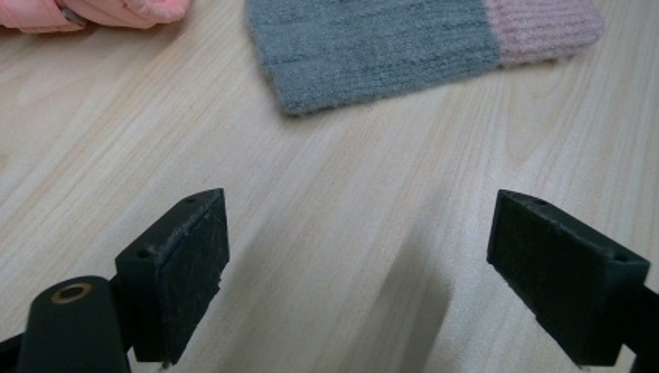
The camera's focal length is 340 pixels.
(1) Tell me the distance between the camera and point <485, 140>.
Solution: 14.0 centimeters
(2) How far away from the viewer does point <213, 205> sit?
Solution: 8.0 centimeters
(3) Taking 20 centimeters as the threshold, is point <89, 16> beyond it from the camera? Write 1 for yes and 0 for no.
Solution: 0
(4) Tell me the distance between point <485, 140> and point <328, 84>.
Solution: 6.9 centimeters
(5) What's the z-distance of point <614, 260> from the camera?
Solution: 6.1 centimeters
(6) What's the depth of point <275, 272> in this frame?
Solution: 11.3 centimeters
(7) What's the distance to point <328, 84> from the camera position?
Solution: 13.4 centimeters
